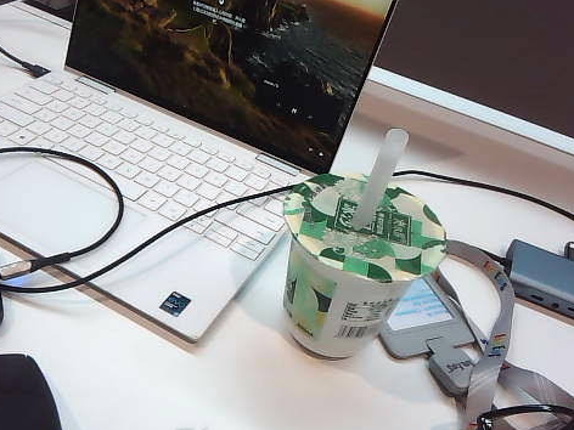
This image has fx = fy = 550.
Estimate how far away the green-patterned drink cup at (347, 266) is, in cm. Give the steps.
Physical size ≈ 8.2 cm
Endpoints: (288, 266), (437, 266)
Size in pixels = 437 - 288 = 149 px
Distance = focal length × physical size / size in pixels = 550 × 8.2 / 149 = 30.3 cm
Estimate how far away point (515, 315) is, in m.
0.40
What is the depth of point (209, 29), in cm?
49.9
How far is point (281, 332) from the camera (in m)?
0.36
